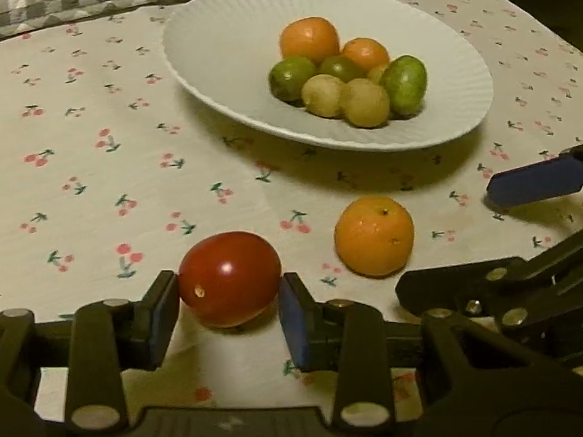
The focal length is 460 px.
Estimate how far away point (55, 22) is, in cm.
34.9
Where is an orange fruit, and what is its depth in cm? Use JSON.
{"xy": [374, 232], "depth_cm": 18.4}
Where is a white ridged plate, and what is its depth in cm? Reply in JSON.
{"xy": [220, 48], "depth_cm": 29.5}
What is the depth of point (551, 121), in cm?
29.2
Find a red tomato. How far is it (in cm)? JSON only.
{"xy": [230, 273], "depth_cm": 14.5}
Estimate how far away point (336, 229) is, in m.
0.199
